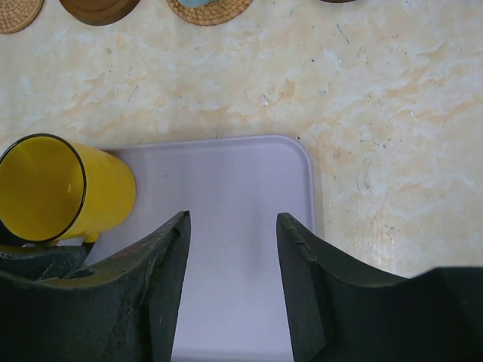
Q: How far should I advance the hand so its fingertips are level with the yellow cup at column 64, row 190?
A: 11.2 cm
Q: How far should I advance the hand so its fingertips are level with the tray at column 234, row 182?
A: 10.8 cm
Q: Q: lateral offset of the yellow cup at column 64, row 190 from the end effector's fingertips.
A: 18.1 cm to the left
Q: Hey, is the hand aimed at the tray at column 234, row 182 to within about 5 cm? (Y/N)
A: N
